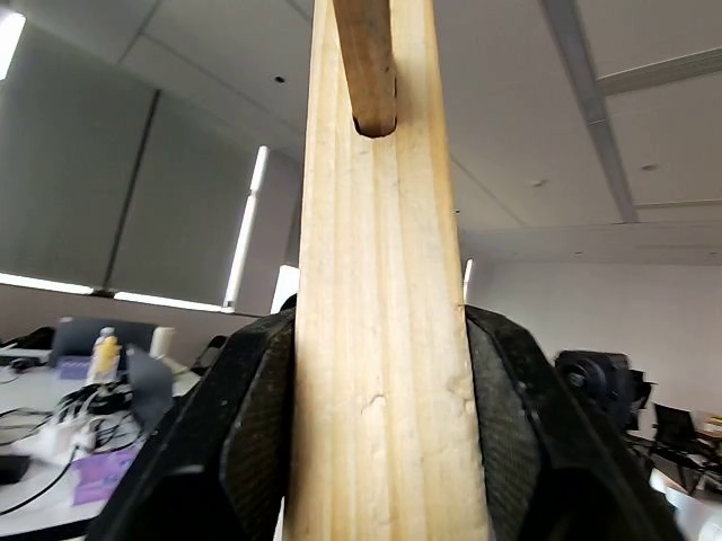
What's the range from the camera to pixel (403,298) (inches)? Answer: About 3 inches.
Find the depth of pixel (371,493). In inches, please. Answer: About 3 inches.
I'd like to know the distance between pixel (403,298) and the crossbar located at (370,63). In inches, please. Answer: About 2 inches.
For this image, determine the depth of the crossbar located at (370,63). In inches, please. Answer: About 3 inches.
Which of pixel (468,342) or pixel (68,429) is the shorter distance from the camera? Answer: Pixel (468,342).
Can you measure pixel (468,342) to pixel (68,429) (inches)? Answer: About 40 inches.
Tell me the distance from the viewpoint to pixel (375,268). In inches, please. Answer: About 3 inches.
